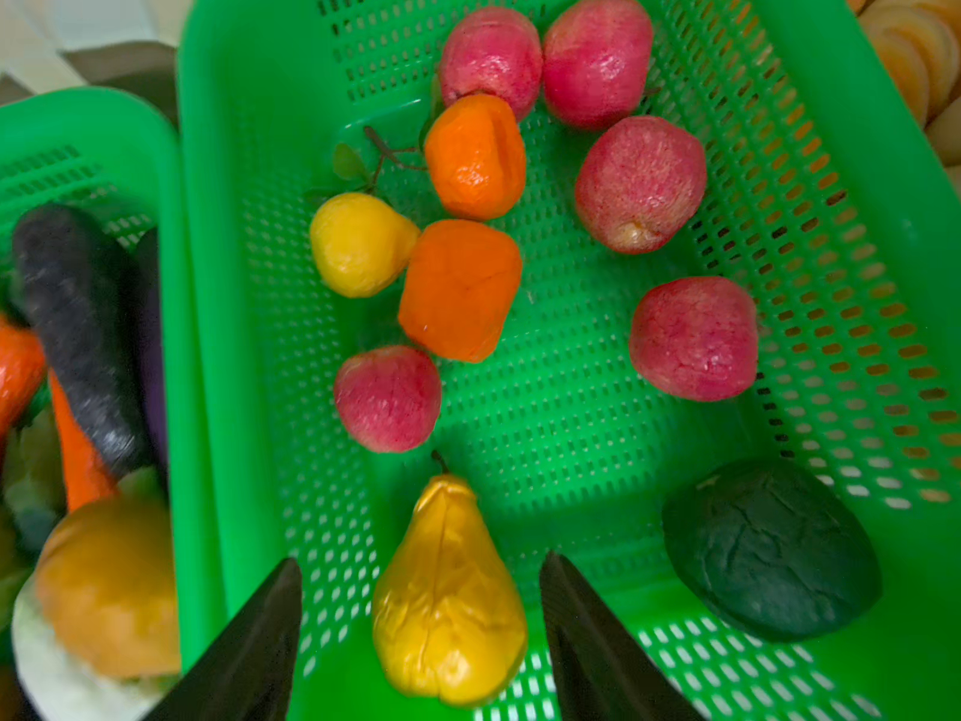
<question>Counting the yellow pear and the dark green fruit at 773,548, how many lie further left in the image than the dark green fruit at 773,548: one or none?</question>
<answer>One.</answer>
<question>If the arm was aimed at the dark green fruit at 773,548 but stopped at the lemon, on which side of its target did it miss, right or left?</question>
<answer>Left.</answer>
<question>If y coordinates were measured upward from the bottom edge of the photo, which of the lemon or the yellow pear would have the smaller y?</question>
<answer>The yellow pear.</answer>
